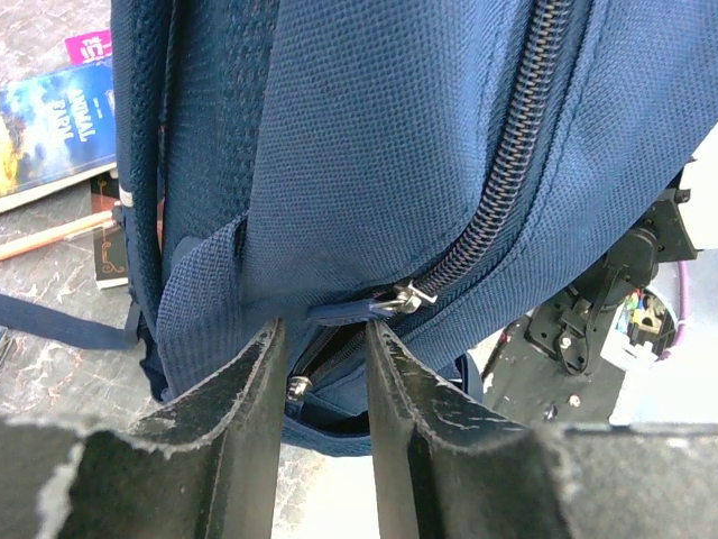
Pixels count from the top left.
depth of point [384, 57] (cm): 9.8
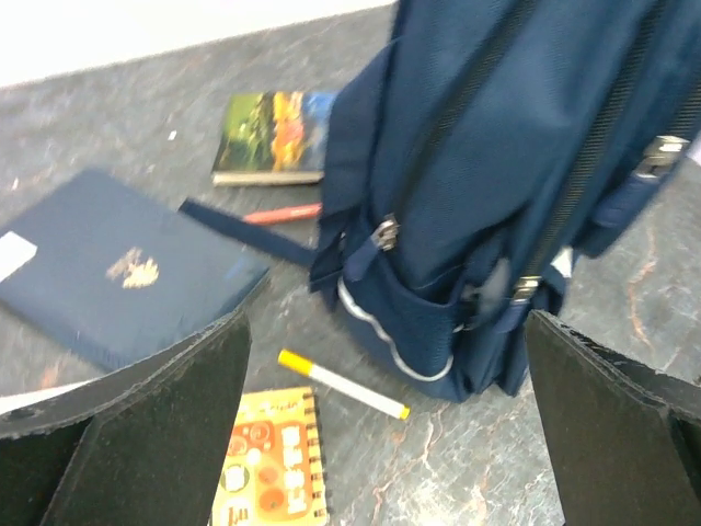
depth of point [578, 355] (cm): 10.2
